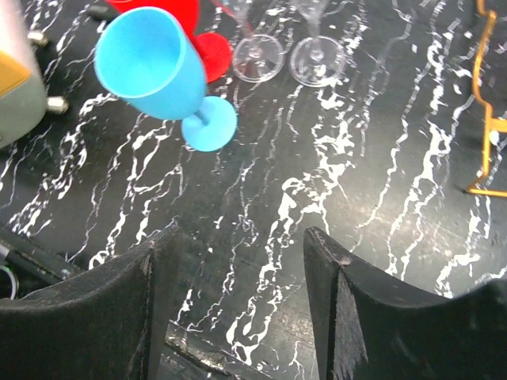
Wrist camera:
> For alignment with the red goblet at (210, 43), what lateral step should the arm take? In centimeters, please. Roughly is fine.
left by 5 centimeters
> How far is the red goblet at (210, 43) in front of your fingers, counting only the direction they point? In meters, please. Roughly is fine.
approx. 0.37 meters
